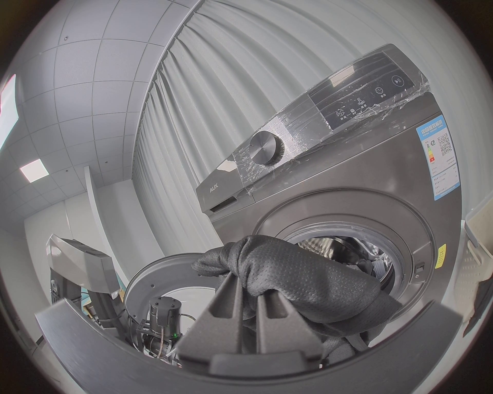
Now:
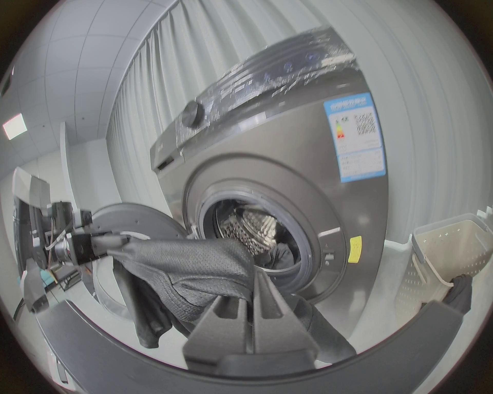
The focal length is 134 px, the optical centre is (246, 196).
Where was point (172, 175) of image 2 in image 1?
[235, 217]
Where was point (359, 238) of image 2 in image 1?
[444, 246]
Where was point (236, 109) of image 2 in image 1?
[331, 138]
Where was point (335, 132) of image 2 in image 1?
[428, 156]
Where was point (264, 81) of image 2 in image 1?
[360, 107]
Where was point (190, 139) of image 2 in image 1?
[263, 176]
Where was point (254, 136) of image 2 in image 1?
[354, 167]
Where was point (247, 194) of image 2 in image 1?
[343, 228]
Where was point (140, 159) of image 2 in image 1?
[171, 196]
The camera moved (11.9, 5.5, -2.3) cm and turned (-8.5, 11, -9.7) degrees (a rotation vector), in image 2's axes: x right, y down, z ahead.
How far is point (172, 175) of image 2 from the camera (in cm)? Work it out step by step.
In image 1: (235, 217)
Lens distortion: too large to triangulate
Estimated depth ≈ 36.4 cm
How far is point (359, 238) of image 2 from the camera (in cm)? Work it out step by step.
In image 1: (444, 246)
Lens distortion: too large to triangulate
Estimated depth ≈ 17.2 cm
